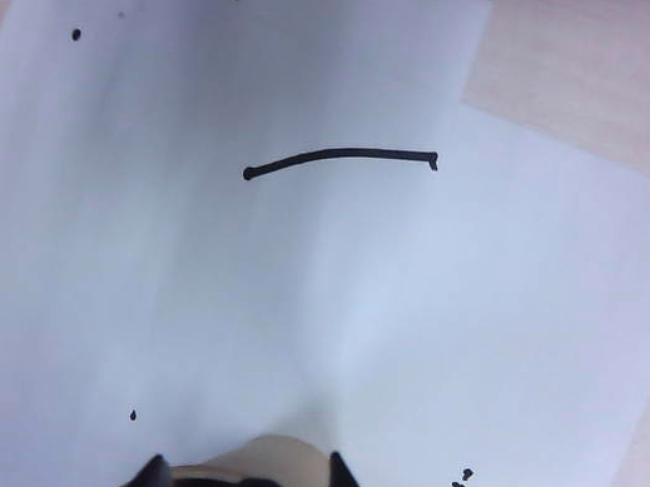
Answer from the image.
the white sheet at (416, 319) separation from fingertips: 13.5cm
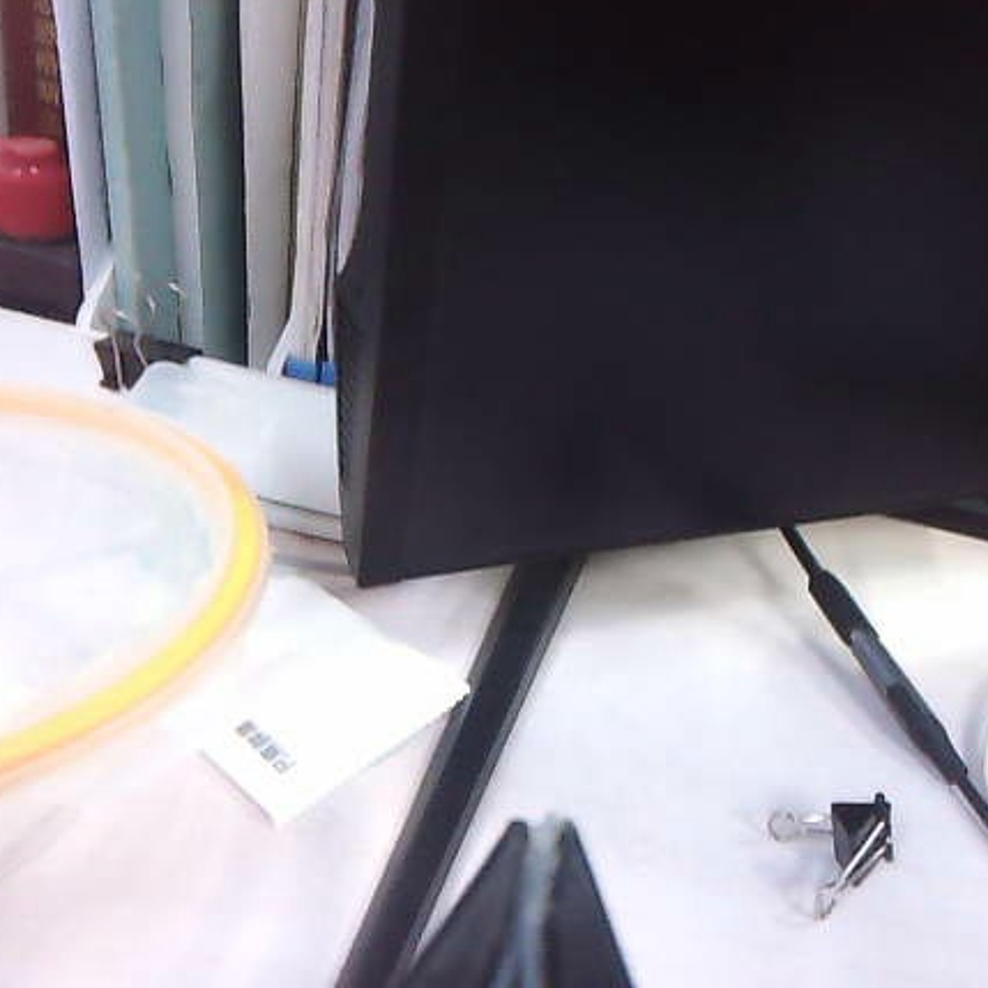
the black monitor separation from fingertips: 24.4cm
